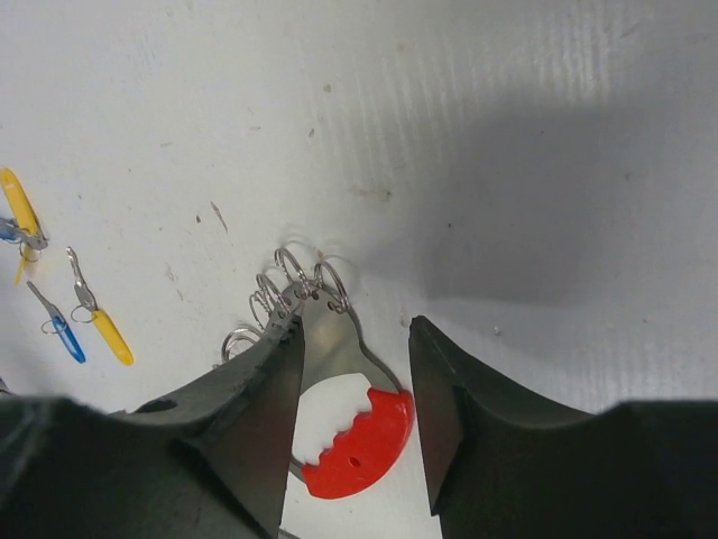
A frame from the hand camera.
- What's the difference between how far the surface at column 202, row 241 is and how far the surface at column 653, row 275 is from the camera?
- Looks like 10.1 cm.
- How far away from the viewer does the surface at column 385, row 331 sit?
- The depth is 17.4 cm.
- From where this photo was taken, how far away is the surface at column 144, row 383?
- I'd estimate 33.3 cm.
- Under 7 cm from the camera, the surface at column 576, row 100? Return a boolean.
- False
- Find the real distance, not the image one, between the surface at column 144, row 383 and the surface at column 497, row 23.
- They're about 33.6 cm apart.
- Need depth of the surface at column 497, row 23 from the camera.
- 10.8 cm or so.
